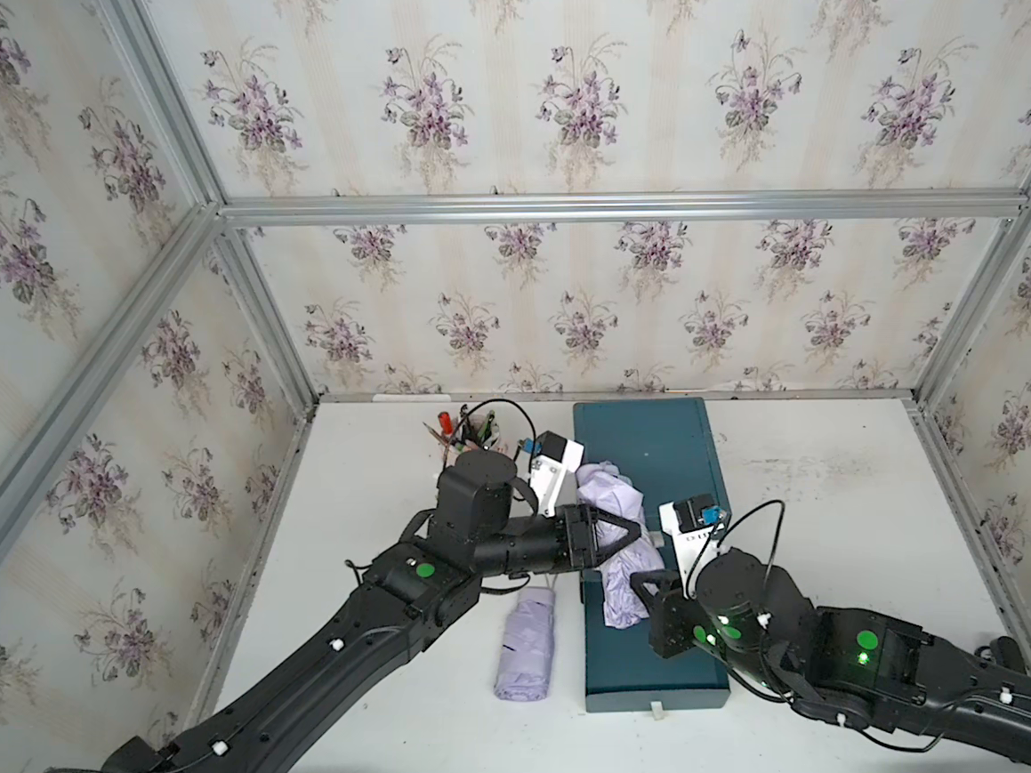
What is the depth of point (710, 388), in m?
1.28
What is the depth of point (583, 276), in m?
1.09
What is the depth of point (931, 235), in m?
1.04
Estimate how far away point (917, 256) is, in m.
1.07
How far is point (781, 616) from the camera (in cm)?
47.5
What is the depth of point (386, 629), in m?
0.51
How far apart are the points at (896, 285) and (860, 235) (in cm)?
12.7
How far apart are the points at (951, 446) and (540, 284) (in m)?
0.81
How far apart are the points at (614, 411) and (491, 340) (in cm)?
38.1
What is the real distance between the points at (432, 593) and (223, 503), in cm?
64.5
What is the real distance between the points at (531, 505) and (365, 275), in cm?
67.5
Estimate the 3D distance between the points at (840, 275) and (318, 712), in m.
1.00
